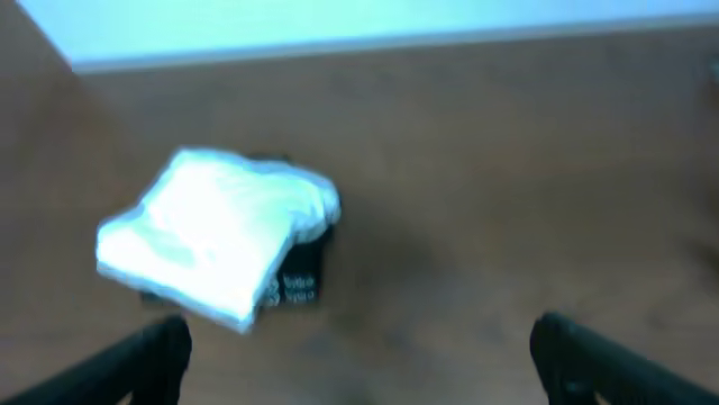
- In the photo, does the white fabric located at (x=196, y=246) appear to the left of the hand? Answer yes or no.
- yes
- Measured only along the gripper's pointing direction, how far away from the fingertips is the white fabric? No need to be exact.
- 280mm
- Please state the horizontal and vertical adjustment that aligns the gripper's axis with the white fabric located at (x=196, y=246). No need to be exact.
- left 190mm, then down 156mm
